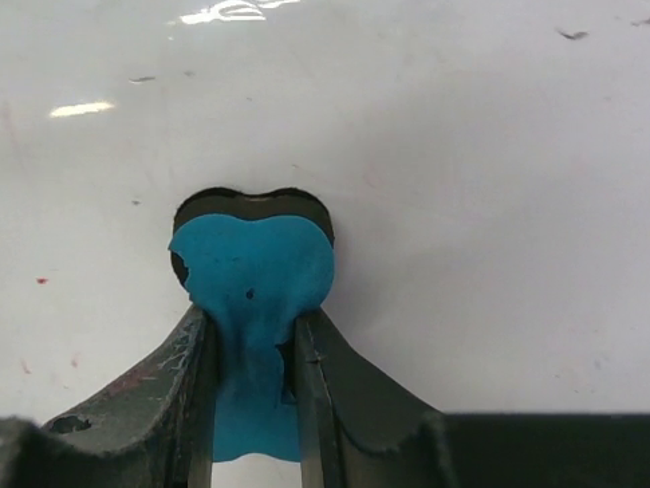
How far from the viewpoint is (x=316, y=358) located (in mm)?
107

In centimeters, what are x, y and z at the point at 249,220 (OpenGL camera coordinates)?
(-1.6, 0.5, -12.0)

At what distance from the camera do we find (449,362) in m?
0.146

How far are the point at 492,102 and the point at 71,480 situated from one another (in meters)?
0.101

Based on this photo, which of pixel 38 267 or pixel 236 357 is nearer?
pixel 236 357

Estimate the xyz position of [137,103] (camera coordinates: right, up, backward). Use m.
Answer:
(-0.043, 0.032, -0.130)

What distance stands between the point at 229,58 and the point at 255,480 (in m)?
0.129

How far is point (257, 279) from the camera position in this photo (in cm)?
12.4

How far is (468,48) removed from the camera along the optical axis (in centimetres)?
11.3

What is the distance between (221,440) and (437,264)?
6.4cm

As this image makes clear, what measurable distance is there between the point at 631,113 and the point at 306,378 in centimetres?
8.0

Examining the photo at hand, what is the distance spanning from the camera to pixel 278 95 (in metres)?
0.124

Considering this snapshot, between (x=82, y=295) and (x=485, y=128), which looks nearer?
(x=485, y=128)

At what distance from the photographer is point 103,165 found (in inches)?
5.49

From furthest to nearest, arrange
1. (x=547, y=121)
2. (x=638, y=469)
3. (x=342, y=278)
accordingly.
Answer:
(x=342, y=278)
(x=547, y=121)
(x=638, y=469)

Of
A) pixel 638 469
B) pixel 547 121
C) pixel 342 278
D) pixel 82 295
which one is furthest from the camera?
pixel 82 295

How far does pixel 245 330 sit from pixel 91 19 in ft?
0.249

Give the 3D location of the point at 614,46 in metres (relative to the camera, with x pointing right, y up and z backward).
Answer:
(0.053, 0.037, -0.110)

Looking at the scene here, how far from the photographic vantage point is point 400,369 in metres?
0.148

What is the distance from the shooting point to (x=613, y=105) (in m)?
0.115

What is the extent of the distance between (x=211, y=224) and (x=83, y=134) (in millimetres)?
44

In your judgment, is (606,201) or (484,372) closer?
(606,201)

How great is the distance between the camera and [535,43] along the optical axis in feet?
0.365
